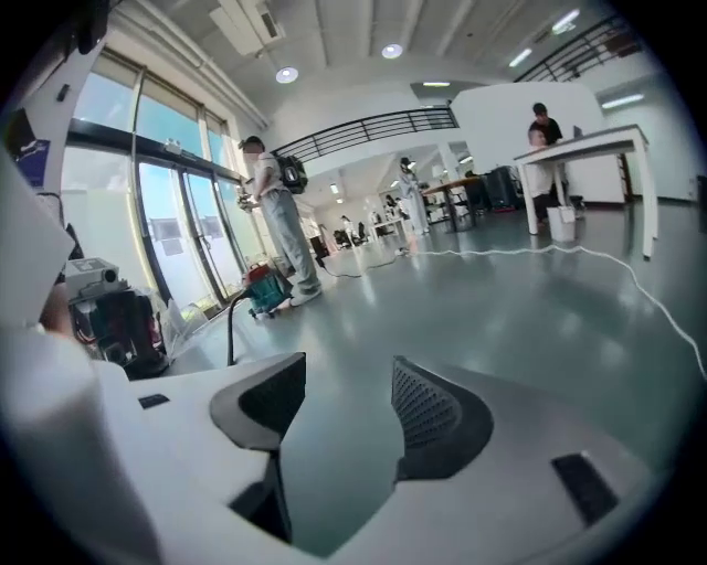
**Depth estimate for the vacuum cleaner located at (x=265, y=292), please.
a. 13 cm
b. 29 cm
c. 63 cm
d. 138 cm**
d. 138 cm

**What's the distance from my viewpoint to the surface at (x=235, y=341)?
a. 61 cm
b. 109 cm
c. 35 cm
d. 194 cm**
b. 109 cm

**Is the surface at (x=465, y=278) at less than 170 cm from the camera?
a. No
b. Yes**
b. Yes

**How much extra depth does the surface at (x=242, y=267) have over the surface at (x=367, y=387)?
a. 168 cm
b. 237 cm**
b. 237 cm

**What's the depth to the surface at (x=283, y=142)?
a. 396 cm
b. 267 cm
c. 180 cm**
a. 396 cm

